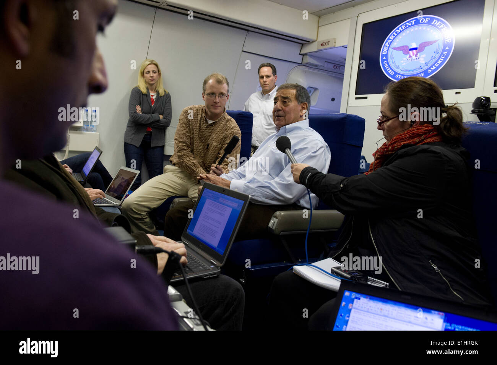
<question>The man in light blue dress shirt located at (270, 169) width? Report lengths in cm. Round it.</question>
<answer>Around 41 centimeters, I'd say.</answer>
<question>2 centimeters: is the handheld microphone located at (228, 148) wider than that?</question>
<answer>yes</answer>
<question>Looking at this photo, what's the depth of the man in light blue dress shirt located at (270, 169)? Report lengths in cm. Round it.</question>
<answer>Roughly 231 centimeters from the viewpoint.</answer>
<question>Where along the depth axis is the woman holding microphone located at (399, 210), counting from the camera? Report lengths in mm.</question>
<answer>I'd estimate 1497 millimeters.</answer>
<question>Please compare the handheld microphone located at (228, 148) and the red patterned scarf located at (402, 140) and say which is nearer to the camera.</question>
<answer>The red patterned scarf, it seems.</answer>
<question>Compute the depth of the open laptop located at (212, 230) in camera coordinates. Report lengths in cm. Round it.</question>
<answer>Roughly 162 centimeters.</answer>
